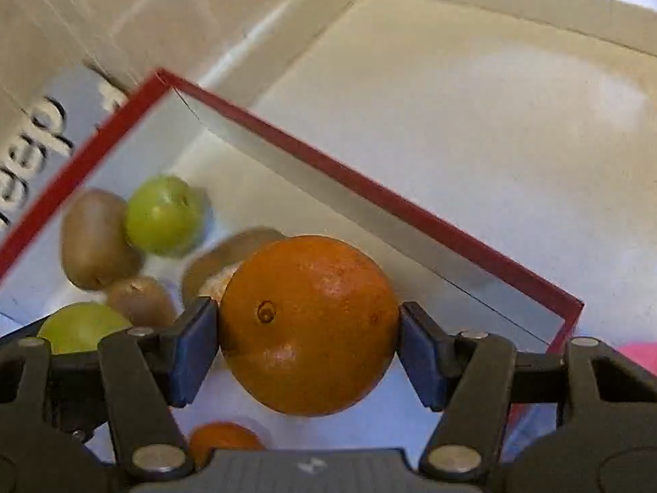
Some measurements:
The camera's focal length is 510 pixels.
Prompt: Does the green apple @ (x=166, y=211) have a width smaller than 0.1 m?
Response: yes

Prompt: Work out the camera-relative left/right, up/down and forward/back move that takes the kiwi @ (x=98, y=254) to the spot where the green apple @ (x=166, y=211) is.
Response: 0.046 m to the right, 0.027 m up, 0.001 m back

